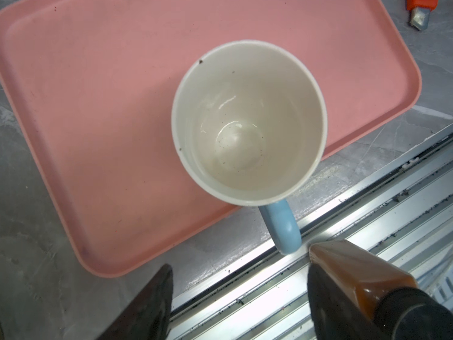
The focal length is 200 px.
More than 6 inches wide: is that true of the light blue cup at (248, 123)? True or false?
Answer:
false
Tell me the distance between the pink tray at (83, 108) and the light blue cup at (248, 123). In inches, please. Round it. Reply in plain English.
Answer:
My estimate is 7 inches.
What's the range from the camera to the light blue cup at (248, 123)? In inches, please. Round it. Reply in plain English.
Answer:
That's 8 inches.
